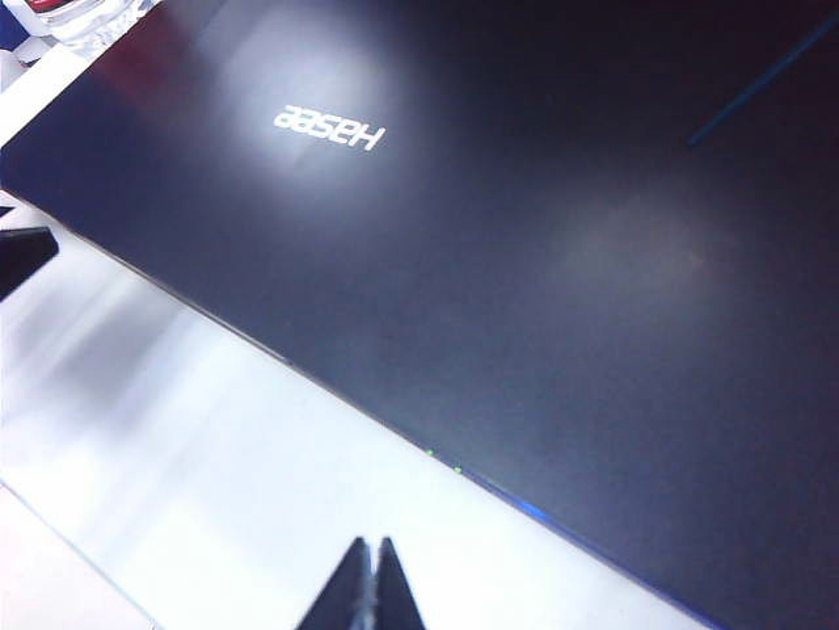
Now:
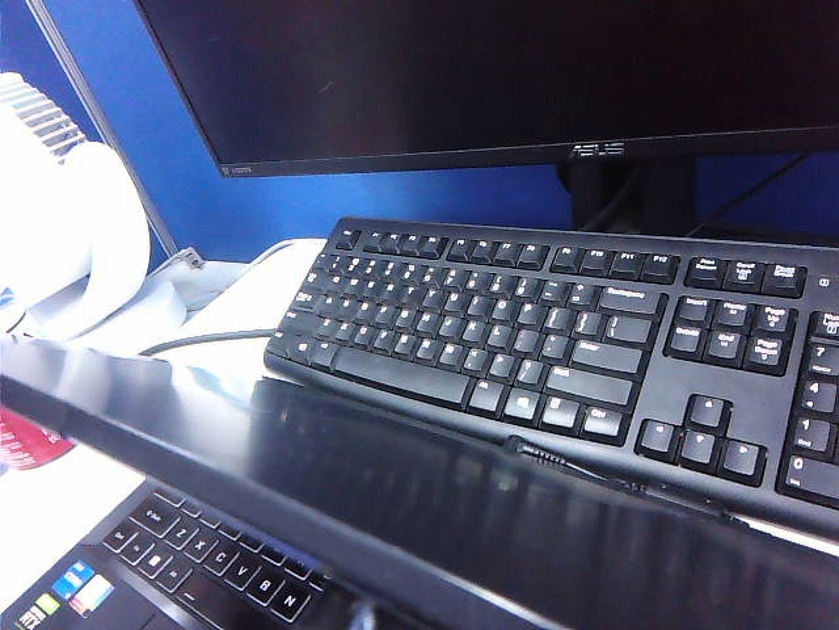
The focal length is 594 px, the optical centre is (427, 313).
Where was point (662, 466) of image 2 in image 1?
out of view
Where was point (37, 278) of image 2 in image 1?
out of view
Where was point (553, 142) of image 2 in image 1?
out of view
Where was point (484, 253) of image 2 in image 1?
out of view
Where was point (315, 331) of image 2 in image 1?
out of view
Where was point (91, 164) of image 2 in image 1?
out of view
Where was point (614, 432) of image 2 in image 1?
out of view
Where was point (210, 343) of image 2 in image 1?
out of view
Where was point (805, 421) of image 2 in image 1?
out of view
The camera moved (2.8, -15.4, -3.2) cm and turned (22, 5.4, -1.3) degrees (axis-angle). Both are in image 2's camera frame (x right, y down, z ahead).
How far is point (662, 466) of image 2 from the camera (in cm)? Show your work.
Match in image 1: out of view, so can't triangulate
Depth by eye ≈ 29.6 cm
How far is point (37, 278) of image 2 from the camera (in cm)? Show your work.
Match in image 1: out of view, so can't triangulate
Depth by eye ≈ 55.8 cm
